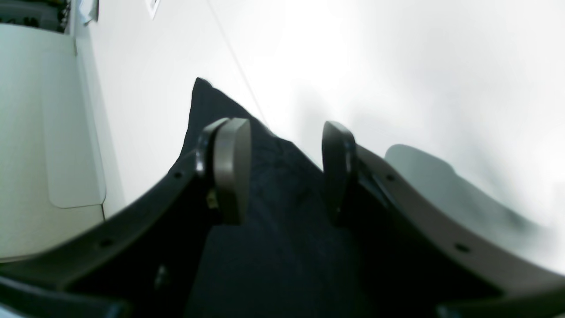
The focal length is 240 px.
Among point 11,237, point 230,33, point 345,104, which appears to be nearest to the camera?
point 345,104

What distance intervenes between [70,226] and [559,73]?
2.622 feet

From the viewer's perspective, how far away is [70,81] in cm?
68.7

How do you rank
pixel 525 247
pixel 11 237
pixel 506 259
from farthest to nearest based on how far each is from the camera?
pixel 11 237 > pixel 525 247 > pixel 506 259

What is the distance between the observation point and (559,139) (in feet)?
0.331

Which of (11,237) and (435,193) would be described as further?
(11,237)

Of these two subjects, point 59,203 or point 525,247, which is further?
point 59,203

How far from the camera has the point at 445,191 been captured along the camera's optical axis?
0.422 ft

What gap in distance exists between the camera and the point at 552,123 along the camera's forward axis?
0.336 ft

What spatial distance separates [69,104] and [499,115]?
891mm

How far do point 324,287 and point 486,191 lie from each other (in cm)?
11.6

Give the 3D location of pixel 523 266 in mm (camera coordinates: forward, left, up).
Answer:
(47, -48, -21)

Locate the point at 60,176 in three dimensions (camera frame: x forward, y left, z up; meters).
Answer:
(0.586, 0.546, -0.041)

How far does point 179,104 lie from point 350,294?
306 mm

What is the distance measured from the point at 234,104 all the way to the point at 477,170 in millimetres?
205

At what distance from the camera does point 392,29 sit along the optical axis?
0.481 ft

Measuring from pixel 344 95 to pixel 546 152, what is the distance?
0.105 m

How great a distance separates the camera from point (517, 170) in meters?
0.110

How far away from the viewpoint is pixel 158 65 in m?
0.383

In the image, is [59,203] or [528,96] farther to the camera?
[59,203]

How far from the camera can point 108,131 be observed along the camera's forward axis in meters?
0.591

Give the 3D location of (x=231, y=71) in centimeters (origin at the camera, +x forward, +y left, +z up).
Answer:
(25.4, 5.4, 9.2)

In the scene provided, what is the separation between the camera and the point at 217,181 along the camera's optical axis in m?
0.085
